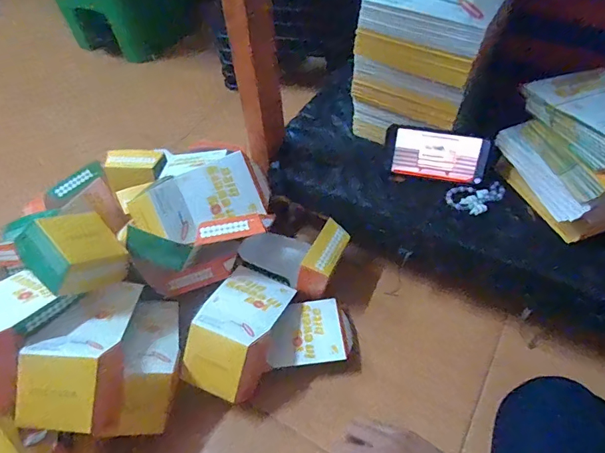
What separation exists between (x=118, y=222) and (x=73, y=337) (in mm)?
325

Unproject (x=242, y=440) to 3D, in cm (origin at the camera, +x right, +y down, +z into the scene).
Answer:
(-8.4, 29.8, 59.8)

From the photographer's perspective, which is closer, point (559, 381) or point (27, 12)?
point (559, 381)

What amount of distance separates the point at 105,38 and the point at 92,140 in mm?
380

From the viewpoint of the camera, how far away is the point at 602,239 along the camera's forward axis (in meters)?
0.591

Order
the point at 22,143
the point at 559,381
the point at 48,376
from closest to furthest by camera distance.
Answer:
the point at 48,376 → the point at 559,381 → the point at 22,143

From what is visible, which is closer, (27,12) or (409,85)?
(409,85)

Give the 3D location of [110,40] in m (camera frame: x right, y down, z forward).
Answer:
(-0.566, -0.550, 1.263)

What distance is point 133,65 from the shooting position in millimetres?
1231

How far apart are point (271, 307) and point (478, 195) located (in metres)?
0.360

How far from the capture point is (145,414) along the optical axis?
574 mm

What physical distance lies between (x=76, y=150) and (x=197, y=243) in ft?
2.033

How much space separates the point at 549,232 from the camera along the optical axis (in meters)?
0.620

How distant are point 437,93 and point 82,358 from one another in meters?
0.592

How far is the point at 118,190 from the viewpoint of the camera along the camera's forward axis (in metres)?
0.785

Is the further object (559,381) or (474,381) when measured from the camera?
(474,381)

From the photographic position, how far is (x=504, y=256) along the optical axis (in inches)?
26.26

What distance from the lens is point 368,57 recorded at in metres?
0.655

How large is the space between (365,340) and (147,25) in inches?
42.02

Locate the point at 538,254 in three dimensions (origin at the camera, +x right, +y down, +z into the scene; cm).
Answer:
(35.2, 4.2, 63.9)

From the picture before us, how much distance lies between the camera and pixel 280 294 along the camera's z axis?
0.681 meters

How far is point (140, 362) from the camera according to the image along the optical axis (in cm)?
57.1

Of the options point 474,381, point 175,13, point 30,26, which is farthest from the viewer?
point 30,26
